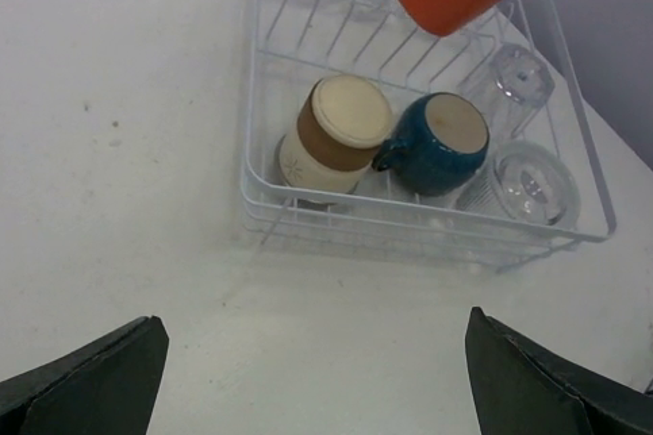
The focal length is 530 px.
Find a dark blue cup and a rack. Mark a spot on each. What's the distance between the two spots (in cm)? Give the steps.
Dark blue cup: at (436, 147), depth ~ 44.4 cm
Rack: at (327, 18), depth ~ 58.0 cm
Difference across the image ~ 19.8 cm
Depth difference = 58.0 - 44.4 = 13.6 cm
Total distance = sqrt(difference across the image**2 + depth difference**2) = sqrt(19.8**2 + 13.6**2) = 24.0 cm
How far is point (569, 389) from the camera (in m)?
0.091
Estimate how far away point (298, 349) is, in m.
0.414
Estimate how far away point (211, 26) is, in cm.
51.9
